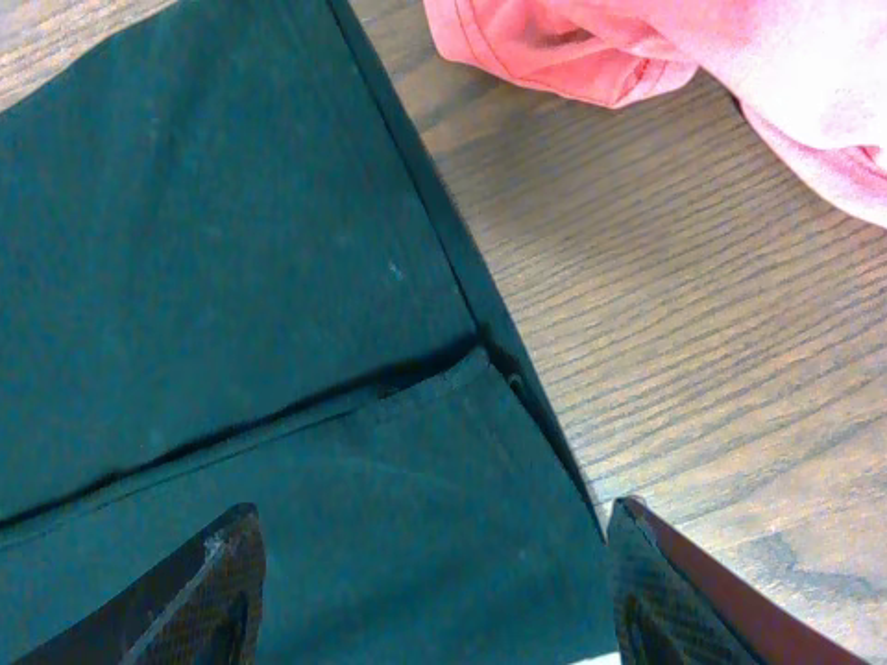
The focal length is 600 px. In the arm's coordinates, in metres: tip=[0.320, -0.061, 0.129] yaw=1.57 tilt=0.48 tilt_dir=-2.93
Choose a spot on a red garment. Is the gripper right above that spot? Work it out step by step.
Red garment: at (876, 85)
Where the gripper would land: (471, 434)
Error right in the picture ≈ 0.131 m
Error up in the picture ≈ 0.117 m
Picture right, in the arm's axes = (cos(yaw), sin(yaw)) = (cos(1.57), sin(1.57)) = (0.001, 1.000)
Picture up, in the arm's axes = (-sin(yaw), cos(yaw)) = (-1.000, 0.001)
Move = error right × picture right + error up × picture up = 0.131 × (0.001, 1.000) + 0.117 × (-1.000, 0.001) = (-0.117, 0.131) m
Goal = tip + move = (0.320, -0.061) + (-0.117, 0.131) = (0.203, 0.070) m
Length of the move = √((-0.117)² + 0.131²) = 0.176 m
Lined up (within 0.02 m)? 0.176 ≥ 0.02, so no
